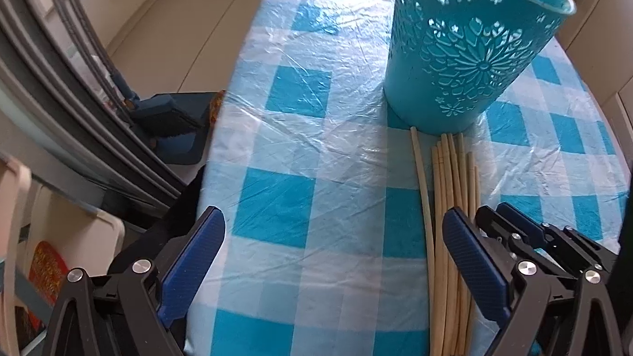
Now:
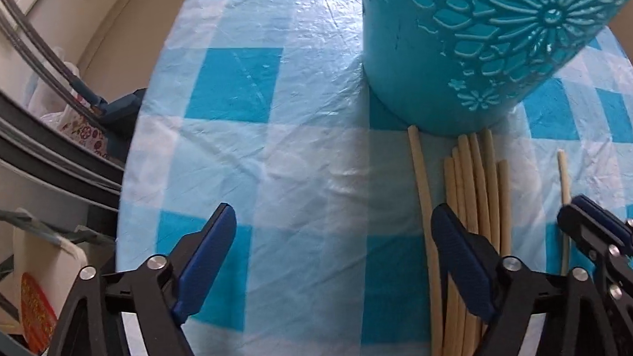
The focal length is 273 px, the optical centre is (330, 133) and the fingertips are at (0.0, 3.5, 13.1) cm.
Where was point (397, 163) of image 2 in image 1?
[404, 147]
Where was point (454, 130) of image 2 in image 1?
[438, 130]
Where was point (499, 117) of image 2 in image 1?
[468, 125]
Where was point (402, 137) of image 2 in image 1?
[407, 133]
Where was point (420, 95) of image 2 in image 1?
[419, 106]
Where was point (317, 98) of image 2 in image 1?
[355, 106]
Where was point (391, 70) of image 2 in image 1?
[402, 93]
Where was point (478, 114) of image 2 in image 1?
[453, 120]
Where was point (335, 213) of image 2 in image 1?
[367, 172]
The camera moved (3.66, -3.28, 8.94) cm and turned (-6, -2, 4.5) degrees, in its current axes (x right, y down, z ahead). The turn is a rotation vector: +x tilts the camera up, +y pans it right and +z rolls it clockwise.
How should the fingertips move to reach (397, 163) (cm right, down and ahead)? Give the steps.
Match in image 1: (404, 147)
Lens distortion: small
Corrected for the turn = (404, 147) rotated by (6, 2, -4.5) degrees = (414, 112)
Shift in y = 112 - 163 = -51 px
Pixels from centre = 112 - 133 = -21 px
Depth = (focal length · move down - pixels from centre · move ahead) / shift = (273 · (-3.28) - (-21) · 8.94) / (-51) = (-895.44 - (-187.74)) / (-51) = -707.7 / (-51) = 13.9 cm
Right of the camera = (x - centre x) · depth / focal length = (397 - 330) · 13.9 / 273 = 3.4 cm
Down from the camera = (y - centre y) · depth / focal length = (163 - 133) · 13.9 / 273 = 1.5 cm
From the fingertips = (right, down, depth) - fingertips = (3.4, 1.5, 13.9) - (0.0, 3.5, 13.1) = (3.4, -2.0, 0.8) cm
Between the fingers? maybe
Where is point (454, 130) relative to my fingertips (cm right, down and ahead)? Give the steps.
Match in image 1: (438, 130)
Lens distortion: small
Corrected for the turn = (438, 130) rotated by (6, 2, -4.5) degrees = (448, 92)
Shift in y = 92 - 130 = -38 px
Pixels from centre = 92 - 133 = -41 px
Depth = (focal length · move down - pixels from centre · move ahead) / shift = (273 · (-3.28) - (-41) · 8.94) / (-38) = (-895.44 - (-366.54)) / (-38) = -528.9 / (-38) = 13.9 cm
Right of the camera ≈ 6.8 cm
Down from the camera ≈ -0.1 cm
From the fingertips = (right, down, depth) - fingertips = (6.8, -0.1, 13.9) - (0.0, 3.5, 13.1) = (6.8, -3.6, 0.8) cm
Between the fingers? no
